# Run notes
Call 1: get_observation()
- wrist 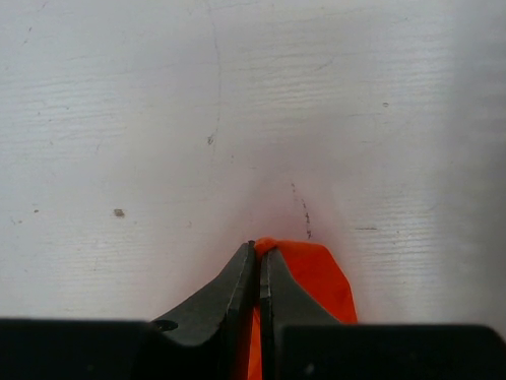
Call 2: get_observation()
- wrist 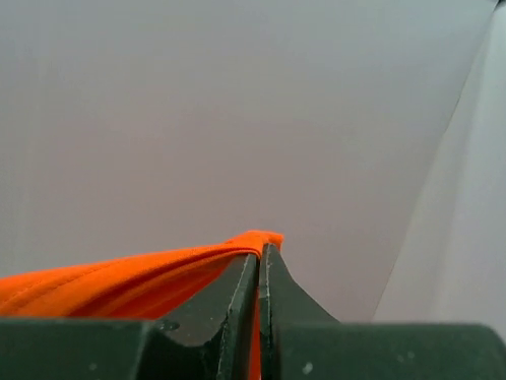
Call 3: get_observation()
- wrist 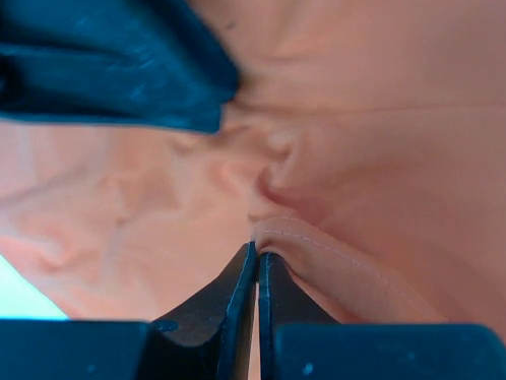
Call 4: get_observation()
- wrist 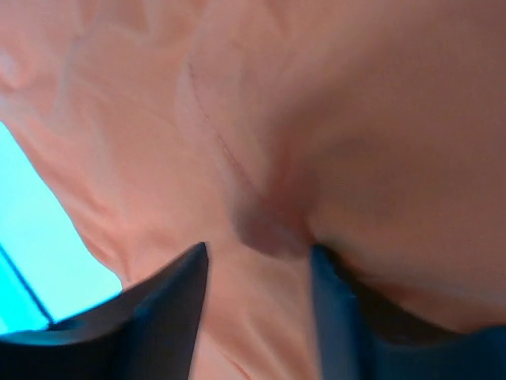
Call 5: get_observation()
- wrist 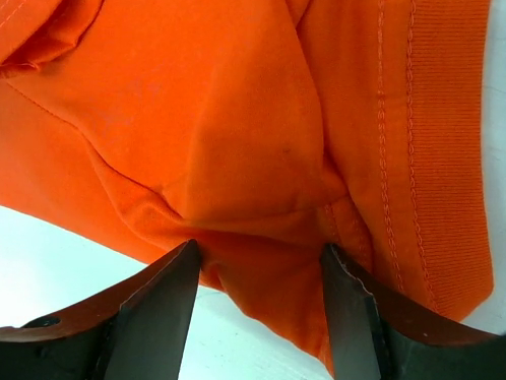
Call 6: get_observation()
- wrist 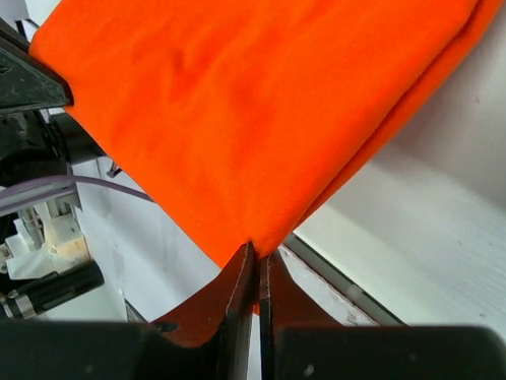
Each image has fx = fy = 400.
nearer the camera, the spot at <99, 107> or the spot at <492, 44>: spot at <492, 44>
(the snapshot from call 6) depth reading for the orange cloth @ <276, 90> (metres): 0.171
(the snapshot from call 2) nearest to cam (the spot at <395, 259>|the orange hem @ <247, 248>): orange hem @ <247, 248>
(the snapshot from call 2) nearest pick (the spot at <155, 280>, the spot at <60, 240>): spot at <155, 280>
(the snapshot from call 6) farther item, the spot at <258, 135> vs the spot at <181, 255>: spot at <181, 255>
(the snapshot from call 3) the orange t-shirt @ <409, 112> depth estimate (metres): 0.141
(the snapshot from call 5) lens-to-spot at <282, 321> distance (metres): 0.149
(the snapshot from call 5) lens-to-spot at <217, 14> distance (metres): 0.131
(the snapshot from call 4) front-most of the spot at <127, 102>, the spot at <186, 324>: spot at <186, 324>
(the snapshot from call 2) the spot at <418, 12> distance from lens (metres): 0.752
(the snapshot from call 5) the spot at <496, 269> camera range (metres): 0.120
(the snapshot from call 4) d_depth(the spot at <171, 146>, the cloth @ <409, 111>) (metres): 0.072
